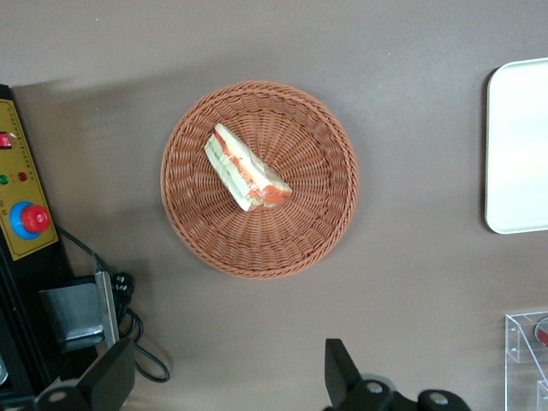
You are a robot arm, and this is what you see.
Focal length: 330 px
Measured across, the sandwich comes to 5.7 cm.
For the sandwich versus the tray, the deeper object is the tray.
